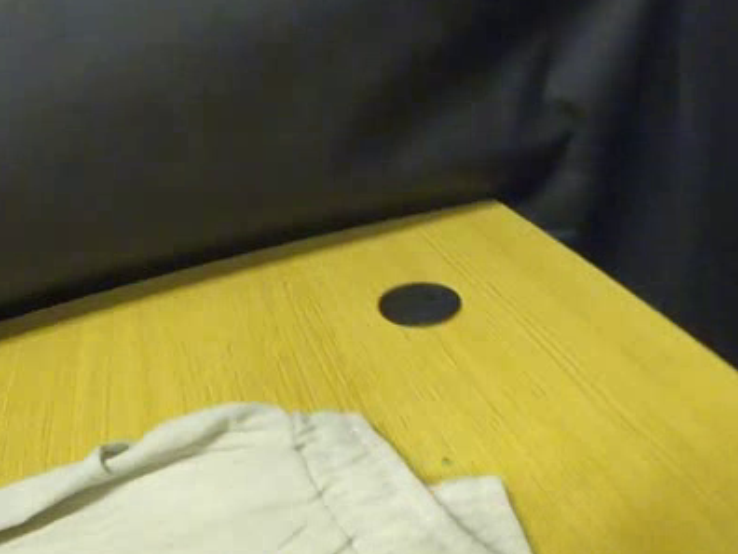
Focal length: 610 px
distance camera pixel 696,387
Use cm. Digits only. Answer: 28.3
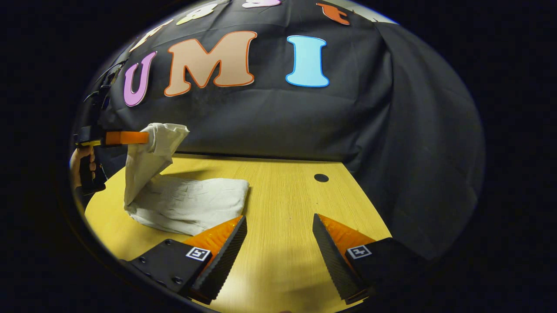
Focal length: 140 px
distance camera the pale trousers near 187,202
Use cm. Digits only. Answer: 28.8
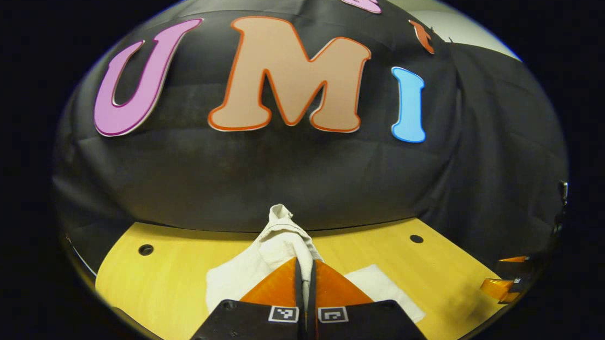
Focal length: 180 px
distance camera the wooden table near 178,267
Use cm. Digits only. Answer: 26.1
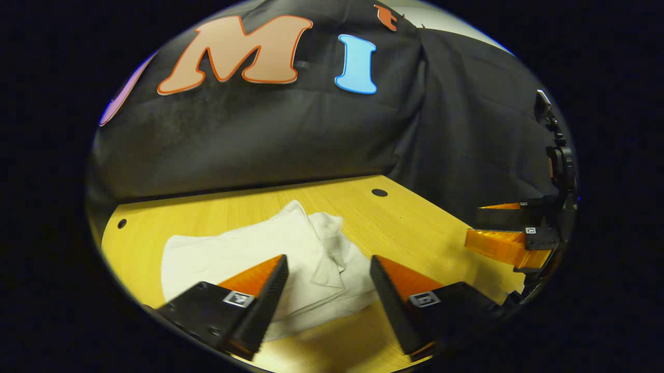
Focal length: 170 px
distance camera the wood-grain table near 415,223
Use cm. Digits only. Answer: 37.4
